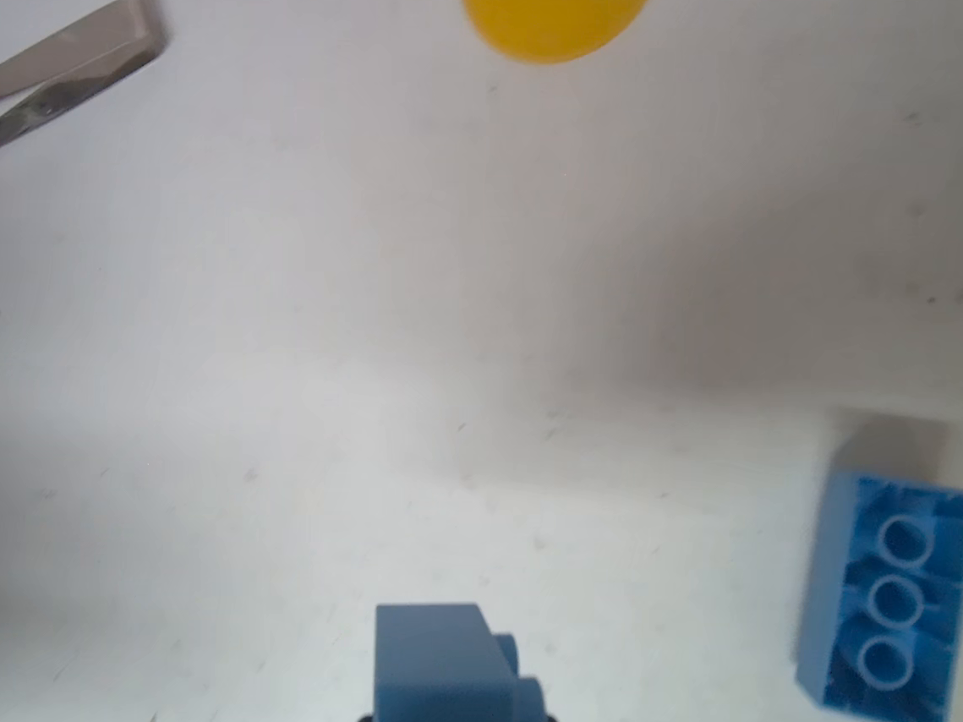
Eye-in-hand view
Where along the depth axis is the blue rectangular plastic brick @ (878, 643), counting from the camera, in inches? about 6.3 in
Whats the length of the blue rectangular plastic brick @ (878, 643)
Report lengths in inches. about 2.5 in
